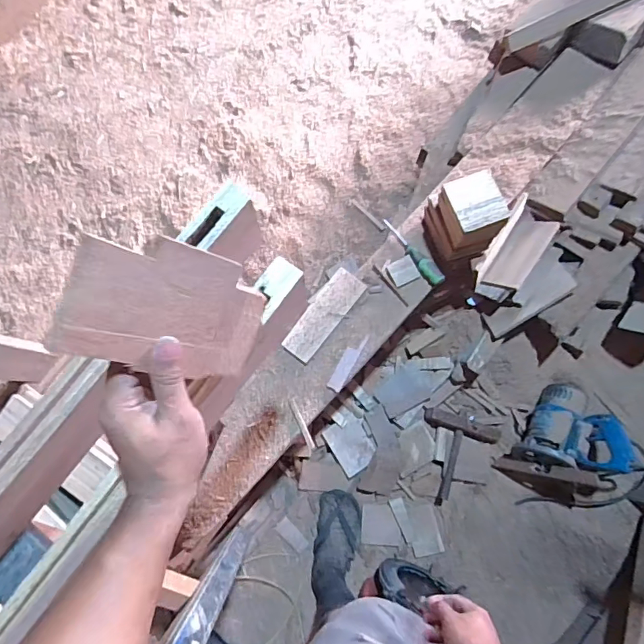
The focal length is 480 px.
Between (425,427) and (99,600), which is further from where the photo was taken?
(425,427)

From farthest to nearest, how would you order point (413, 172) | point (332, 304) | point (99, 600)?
point (413, 172), point (332, 304), point (99, 600)

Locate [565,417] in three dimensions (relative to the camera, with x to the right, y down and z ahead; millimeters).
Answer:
(578, 228, 1155)

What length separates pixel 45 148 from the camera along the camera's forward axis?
4.652ft

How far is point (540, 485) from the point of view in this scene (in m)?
1.226

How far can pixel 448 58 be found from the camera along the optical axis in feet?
4.950

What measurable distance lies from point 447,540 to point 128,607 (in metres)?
1.060

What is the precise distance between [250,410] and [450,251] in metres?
0.533

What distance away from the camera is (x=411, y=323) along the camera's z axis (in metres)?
1.277

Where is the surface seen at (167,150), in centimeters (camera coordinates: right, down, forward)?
(-45.6, -50.1, 144.3)

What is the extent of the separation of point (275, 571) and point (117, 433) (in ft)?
3.383

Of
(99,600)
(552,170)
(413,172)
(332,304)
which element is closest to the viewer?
(99,600)

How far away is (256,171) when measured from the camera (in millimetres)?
1430

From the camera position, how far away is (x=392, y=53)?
4.952 feet

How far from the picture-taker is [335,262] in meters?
1.365

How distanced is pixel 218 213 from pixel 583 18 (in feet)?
3.498

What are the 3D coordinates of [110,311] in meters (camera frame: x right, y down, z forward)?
(-0.141, -0.006, 0.321)

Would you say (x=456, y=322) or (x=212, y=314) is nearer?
(x=212, y=314)

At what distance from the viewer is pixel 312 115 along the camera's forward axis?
146.7cm

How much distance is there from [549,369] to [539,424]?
6.11 inches

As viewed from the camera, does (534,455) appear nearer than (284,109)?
Yes

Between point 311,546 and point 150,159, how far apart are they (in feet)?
3.855

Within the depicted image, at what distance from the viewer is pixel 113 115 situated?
4.761ft
